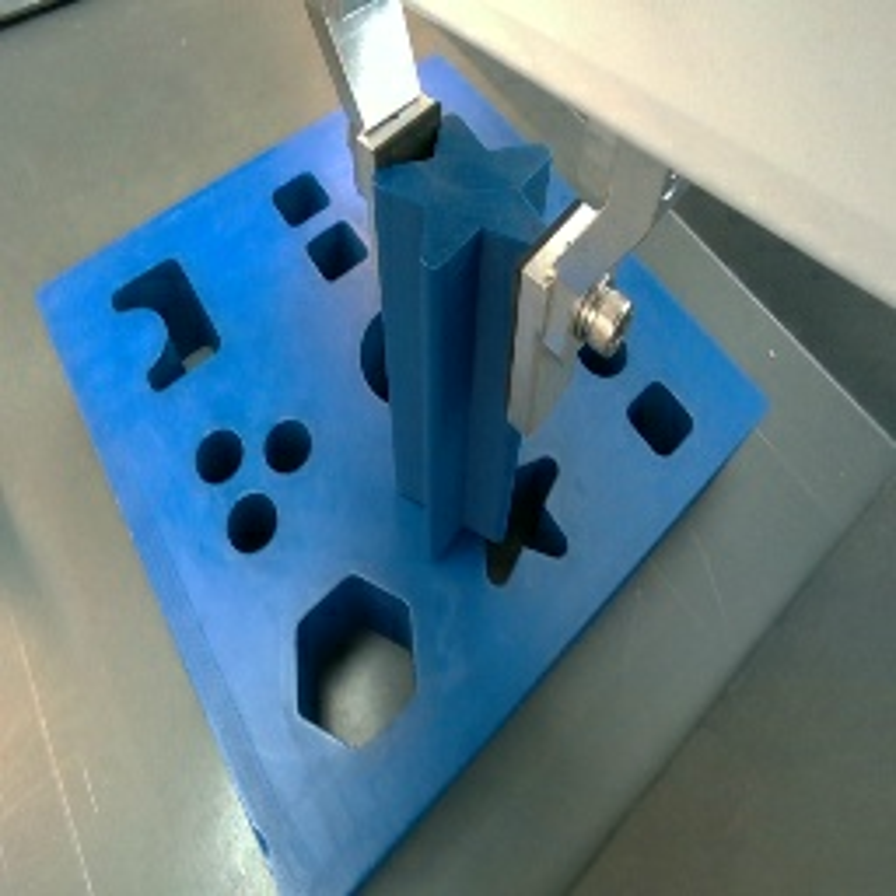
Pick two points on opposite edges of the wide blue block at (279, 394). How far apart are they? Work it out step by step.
True size: about 23.4 cm
Edges: (122, 238), (548, 663)
Size in pixels = sqrt((548 - 122)^2 + (663 - 238)^2) = 602 px
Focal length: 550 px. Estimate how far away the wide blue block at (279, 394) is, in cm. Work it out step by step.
Depth = focal length * true size / size in pixels = 550 * 23.4 / 602 = 21.4 cm
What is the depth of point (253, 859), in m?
0.204
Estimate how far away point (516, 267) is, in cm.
10.7
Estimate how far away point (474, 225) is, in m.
0.114
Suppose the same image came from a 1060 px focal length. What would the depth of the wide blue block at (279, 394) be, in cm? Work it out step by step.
Depth = focal length * true size / size in pixels = 1060 * 23.4 / 602 = 41.2 cm
